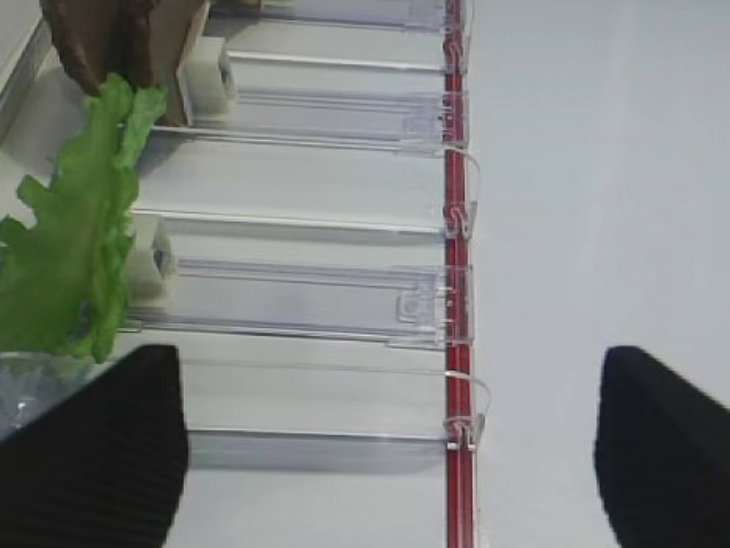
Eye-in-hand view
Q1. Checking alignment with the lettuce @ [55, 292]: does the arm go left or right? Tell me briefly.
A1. It's left for the lettuce.

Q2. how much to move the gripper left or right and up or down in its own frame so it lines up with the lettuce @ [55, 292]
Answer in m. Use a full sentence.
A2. It's 0.107 m left and 0.042 m down in the gripper's frame.

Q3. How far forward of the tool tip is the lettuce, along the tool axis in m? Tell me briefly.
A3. The lettuce is 0.116 m ahead.

